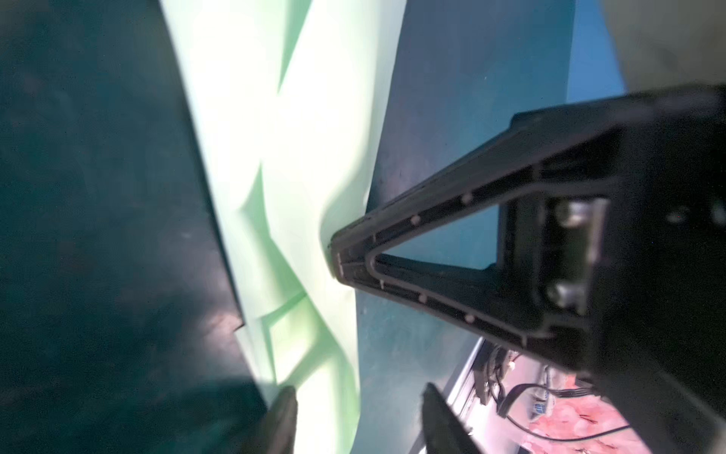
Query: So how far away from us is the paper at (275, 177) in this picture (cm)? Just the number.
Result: 7.9
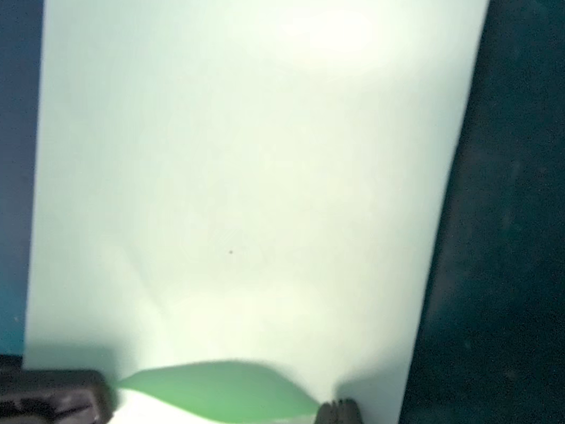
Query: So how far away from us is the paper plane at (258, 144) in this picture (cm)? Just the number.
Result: 8.5
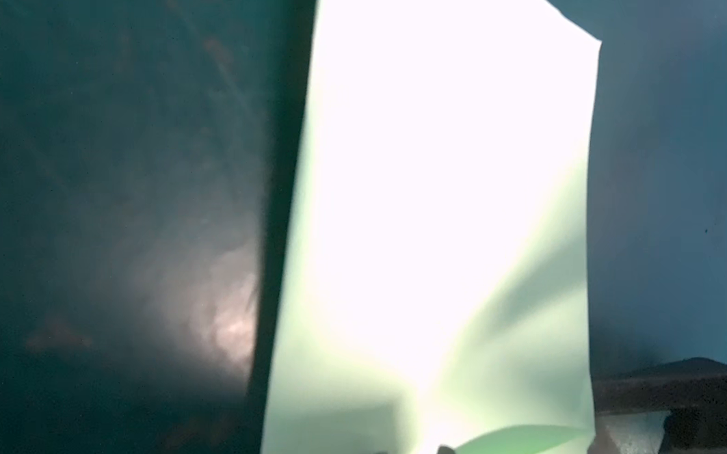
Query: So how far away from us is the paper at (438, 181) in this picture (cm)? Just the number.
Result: 9.1
